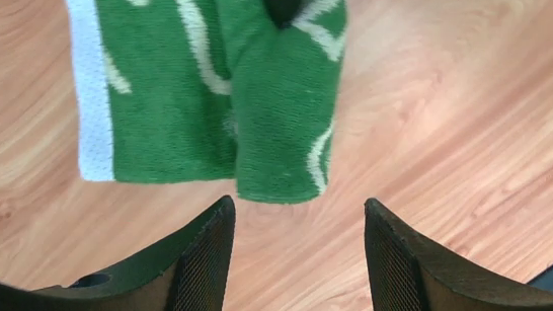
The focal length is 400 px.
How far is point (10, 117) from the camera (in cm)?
20.8
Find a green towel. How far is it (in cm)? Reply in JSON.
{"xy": [194, 91], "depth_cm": 20.2}
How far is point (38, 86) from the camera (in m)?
0.204
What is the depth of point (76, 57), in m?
0.193
